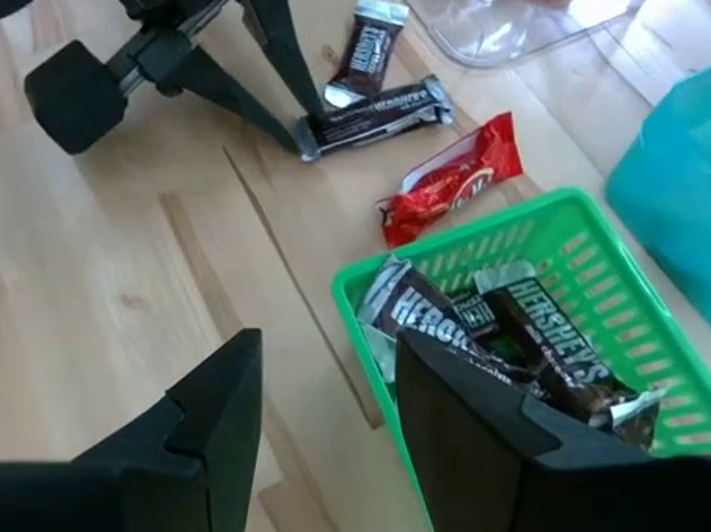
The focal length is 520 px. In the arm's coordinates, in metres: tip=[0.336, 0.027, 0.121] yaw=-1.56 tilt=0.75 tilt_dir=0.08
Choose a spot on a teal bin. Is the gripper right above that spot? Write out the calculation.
Teal bin: at (705, 229)
Spot straight below the gripper: (338, 423)
Offset right in the picture ≈ 0.161 m
Offset up in the picture ≈ 0.075 m
Picture right, in the arm's axes = (cos(yaw), sin(yaw)) = (cos(-1.56), sin(-1.56)) = (0.011, -1.000)
Picture up, in the arm's axes = (-sin(yaw), cos(yaw)) = (1.000, 0.011)
Move = offset right * picture right + offset up * picture up = 0.161 * (0.011, -1.000) + 0.075 * (1.000, 0.011) = (0.077, -0.160) m
New position = tip + move = (0.336, 0.027) + (0.077, -0.160) = (0.413, -0.133) m
Distance to move = sqrt(0.077^2 + (-0.160)^2) = 0.178 m
Lined up (within 0.02 m)? 0.178 >= 0.02, so no
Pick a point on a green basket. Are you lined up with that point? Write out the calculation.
Green basket: at (551, 233)
Spot straight below the gripper: (338, 423)
Offset right in the picture ≈ 0.094 m
Offset up in the picture ≈ 0.075 m
Picture right, in the arm's axes = (cos(yaw), sin(yaw)) = (cos(-1.56), sin(-1.56)) = (0.011, -1.000)
Picture up, in the arm's axes = (-sin(yaw), cos(yaw)) = (1.000, 0.011)
Move = offset right * picture right + offset up * picture up = 0.094 * (0.011, -1.000) + 0.075 * (1.000, 0.011) = (0.076, -0.093) m
New position = tip + move = (0.336, 0.027) + (0.076, -0.093) = (0.412, -0.066) m
Distance to move = sqrt(0.076^2 + (-0.093)^2) = 0.120 m
Lined up (within 0.02 m)? 0.120 >= 0.02, so no
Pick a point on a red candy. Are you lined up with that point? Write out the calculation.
Red candy: at (477, 162)
Spot straight below the gripper: (338, 423)
Offset right in the picture ≈ 0.071 m
Offset up in the picture ≈ 0.120 m
Picture right, in the arm's axes = (cos(yaw), sin(yaw)) = (cos(-1.56), sin(-1.56)) = (0.011, -1.000)
Picture up, in the arm's axes = (-sin(yaw), cos(yaw)) = (1.000, 0.011)
Move = offset right * picture right + offset up * picture up = 0.071 * (0.011, -1.000) + 0.120 * (1.000, 0.011) = (0.121, -0.070) m
New position = tip + move = (0.336, 0.027) + (0.121, -0.070) = (0.457, -0.043) m
Distance to move = sqrt(0.121^2 + (-0.070)^2) = 0.140 m
Lined up (within 0.02 m)? 0.140 >= 0.02, so no
